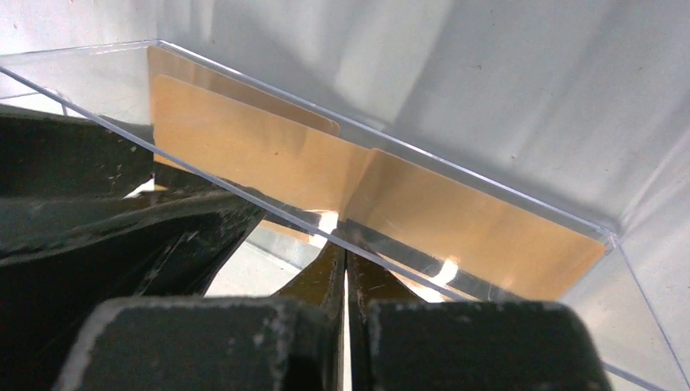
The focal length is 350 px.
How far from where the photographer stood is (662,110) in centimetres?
9.8

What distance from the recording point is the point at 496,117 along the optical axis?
11.4 cm

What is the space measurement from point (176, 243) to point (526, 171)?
11.2 cm

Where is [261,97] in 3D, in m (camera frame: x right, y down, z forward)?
(-0.034, -0.040, 0.140)

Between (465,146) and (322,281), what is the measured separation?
0.229 ft

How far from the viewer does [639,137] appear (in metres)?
0.10

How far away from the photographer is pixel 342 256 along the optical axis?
0.11 meters

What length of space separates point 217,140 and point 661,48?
15.3 cm

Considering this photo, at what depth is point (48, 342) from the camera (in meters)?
0.08

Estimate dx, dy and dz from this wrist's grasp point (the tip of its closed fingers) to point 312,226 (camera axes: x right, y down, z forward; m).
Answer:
(-0.015, -0.004, 0.007)

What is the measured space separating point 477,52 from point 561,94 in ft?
0.09

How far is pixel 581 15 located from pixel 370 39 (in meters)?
0.06

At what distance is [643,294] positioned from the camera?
124 millimetres

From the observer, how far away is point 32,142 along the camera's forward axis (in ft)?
0.36

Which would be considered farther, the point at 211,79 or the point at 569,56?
the point at 211,79

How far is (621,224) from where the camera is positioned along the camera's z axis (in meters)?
0.12

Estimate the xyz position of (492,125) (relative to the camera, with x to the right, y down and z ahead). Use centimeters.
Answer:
(4.8, -2.4, 11.6)

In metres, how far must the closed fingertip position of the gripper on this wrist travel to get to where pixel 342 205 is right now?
0.01

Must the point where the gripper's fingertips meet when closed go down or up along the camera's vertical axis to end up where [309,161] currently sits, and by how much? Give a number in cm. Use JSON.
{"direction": "up", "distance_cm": 3.1}

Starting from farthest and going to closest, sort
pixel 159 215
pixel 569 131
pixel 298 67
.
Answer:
pixel 298 67 > pixel 569 131 > pixel 159 215

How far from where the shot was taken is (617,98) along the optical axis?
100mm

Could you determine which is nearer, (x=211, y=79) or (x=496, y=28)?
(x=496, y=28)

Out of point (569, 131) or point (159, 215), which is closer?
point (159, 215)

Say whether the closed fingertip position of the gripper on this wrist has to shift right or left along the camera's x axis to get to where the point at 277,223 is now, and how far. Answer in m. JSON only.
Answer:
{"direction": "left", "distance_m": 0.033}

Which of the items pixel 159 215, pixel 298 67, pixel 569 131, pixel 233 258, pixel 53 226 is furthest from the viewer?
pixel 233 258

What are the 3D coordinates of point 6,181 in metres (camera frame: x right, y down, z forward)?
(-0.106, -0.005, 0.108)

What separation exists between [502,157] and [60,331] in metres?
0.13
